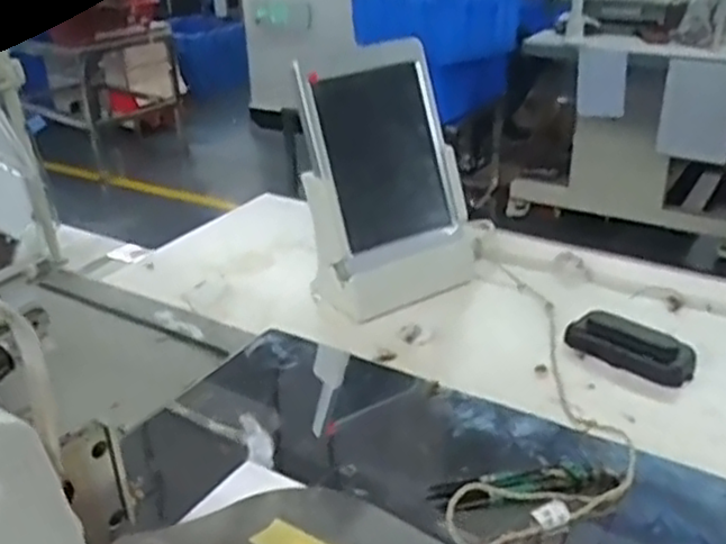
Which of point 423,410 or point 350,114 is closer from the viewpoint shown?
point 423,410

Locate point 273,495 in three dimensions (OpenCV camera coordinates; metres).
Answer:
(-0.060, 0.150, 0.521)

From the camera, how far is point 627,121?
2.48 metres

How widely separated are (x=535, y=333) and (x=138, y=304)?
1.265 feet

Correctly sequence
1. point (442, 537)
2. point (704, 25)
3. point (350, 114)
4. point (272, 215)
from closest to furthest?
point (442, 537), point (350, 114), point (272, 215), point (704, 25)

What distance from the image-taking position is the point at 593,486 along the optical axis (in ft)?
1.73

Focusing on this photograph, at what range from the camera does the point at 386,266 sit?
751mm

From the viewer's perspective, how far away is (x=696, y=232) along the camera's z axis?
105.14 inches

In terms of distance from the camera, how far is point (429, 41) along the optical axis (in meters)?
2.38

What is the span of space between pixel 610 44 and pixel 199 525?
7.520 feet

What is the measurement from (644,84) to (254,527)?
226.8 centimetres

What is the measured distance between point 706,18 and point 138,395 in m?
2.50

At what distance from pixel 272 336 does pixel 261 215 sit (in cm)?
29.8

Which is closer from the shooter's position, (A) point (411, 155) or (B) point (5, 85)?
(A) point (411, 155)

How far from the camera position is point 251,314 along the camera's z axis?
2.510 ft

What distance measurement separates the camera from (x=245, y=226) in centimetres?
93.8

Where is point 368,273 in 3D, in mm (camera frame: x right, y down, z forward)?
(5, 2, 737)

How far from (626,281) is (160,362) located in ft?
1.55

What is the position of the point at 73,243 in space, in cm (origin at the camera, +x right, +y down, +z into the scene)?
(-42.9, -4.3, 115.3)

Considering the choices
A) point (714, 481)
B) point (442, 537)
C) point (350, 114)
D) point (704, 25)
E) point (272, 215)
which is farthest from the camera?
point (704, 25)

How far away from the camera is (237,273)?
2.714 ft

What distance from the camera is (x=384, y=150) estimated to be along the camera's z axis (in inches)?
29.94

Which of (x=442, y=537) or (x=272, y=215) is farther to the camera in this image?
(x=272, y=215)
